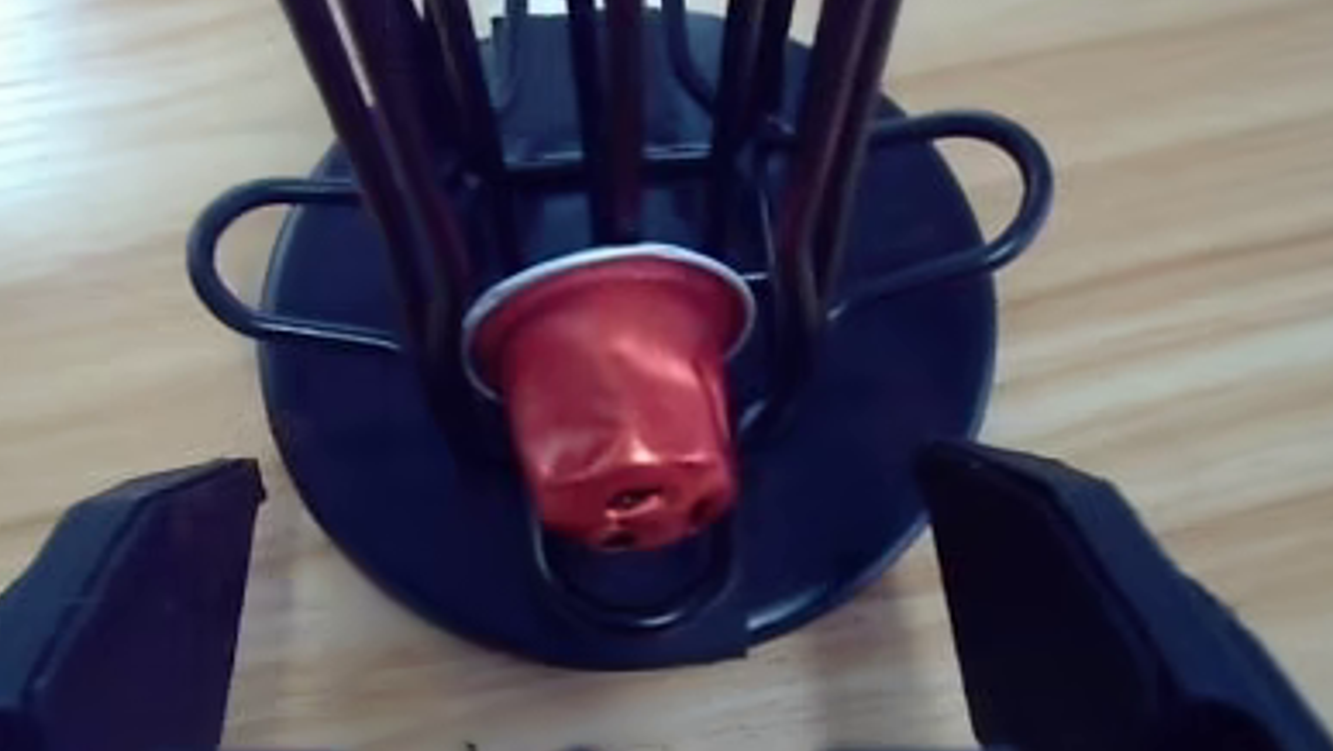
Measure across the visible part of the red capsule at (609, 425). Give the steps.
True span ~ 3.4 cm
Edges: (609, 249), (609, 549)
Span in pixels = 549 - 249 = 300 px
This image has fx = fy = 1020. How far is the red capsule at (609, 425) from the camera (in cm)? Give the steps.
Depth = focal length * true span / span in pixels = 1020 * 3.4 / 300 = 11.6 cm
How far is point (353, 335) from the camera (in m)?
0.139
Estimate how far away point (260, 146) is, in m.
0.177
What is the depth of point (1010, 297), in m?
0.159
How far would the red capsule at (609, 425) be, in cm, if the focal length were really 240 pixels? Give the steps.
Depth = focal length * true span / span in pixels = 240 * 3.4 / 300 = 2.7 cm
